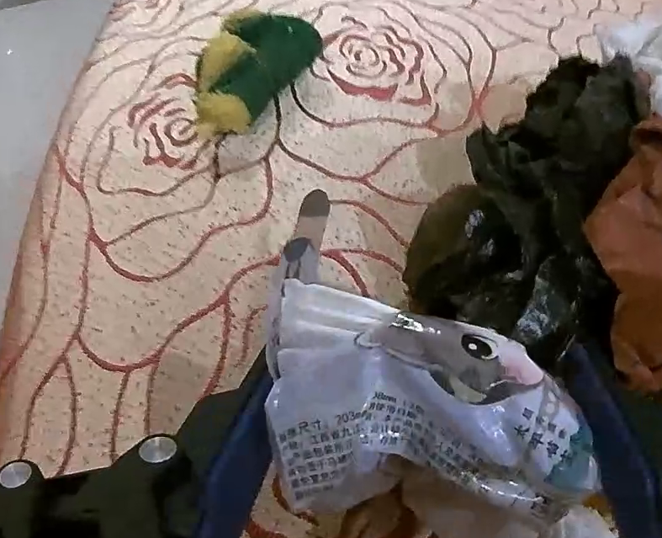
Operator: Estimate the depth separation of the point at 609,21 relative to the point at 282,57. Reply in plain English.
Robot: How much farther the point at 609,21 is than the point at 282,57 from the camera: 0.086 metres.
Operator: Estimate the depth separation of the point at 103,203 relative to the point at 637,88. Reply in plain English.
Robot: How much farther the point at 103,203 is than the point at 637,88 from the camera: 0.065 metres.
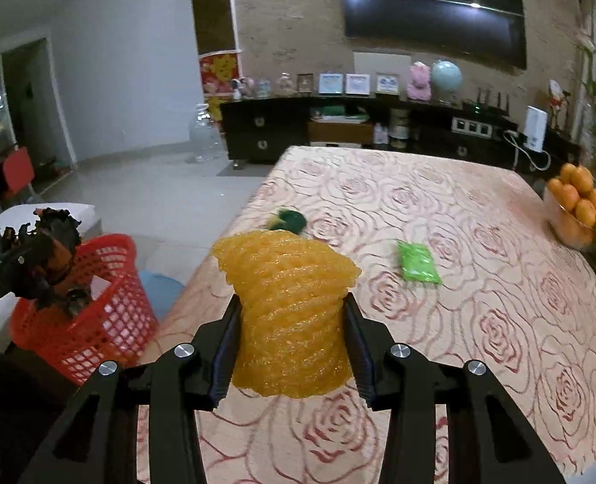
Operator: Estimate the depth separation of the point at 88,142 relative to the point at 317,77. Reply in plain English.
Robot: How much farther the point at 88,142 is than the point at 317,77 from the camera: 1.057 metres.
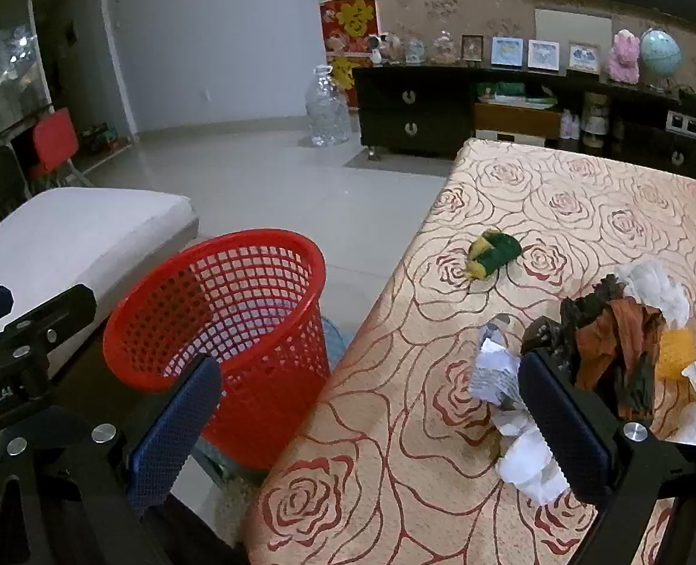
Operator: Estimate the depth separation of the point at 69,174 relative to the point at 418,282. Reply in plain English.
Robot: How much farther the point at 69,174 is than the point at 418,282 from the camera: 1.735 metres.
